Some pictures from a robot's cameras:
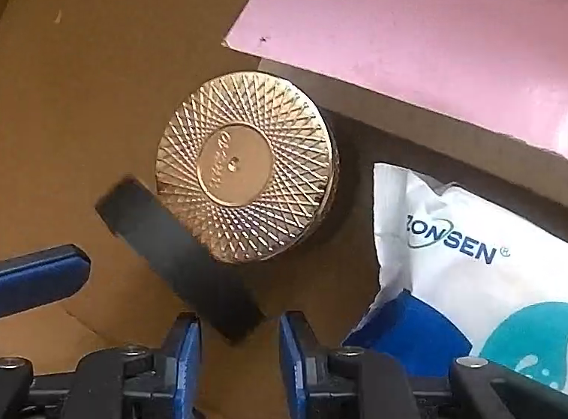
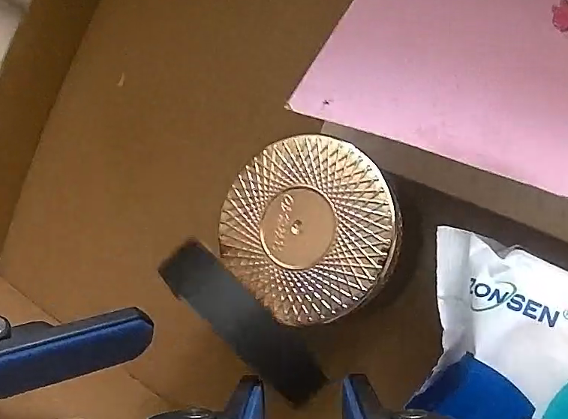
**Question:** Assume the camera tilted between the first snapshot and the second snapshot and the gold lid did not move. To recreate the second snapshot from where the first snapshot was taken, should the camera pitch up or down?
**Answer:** up

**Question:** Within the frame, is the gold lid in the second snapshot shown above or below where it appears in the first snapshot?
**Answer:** below

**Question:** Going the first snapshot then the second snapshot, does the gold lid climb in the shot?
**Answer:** no

